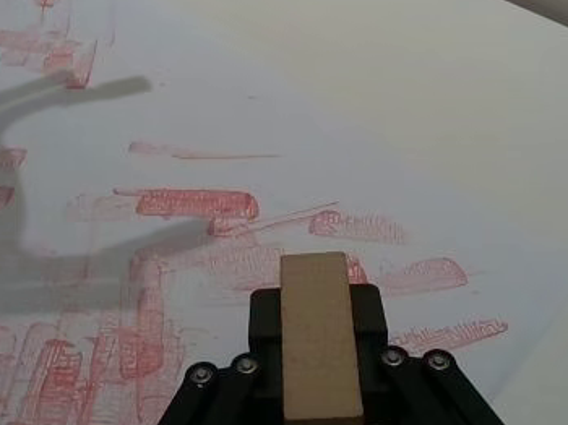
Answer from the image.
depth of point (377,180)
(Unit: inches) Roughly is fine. roughly 9 in
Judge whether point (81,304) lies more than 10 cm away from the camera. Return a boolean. true
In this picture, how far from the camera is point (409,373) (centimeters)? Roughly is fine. roughly 14 cm
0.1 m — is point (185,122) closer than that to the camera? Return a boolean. false
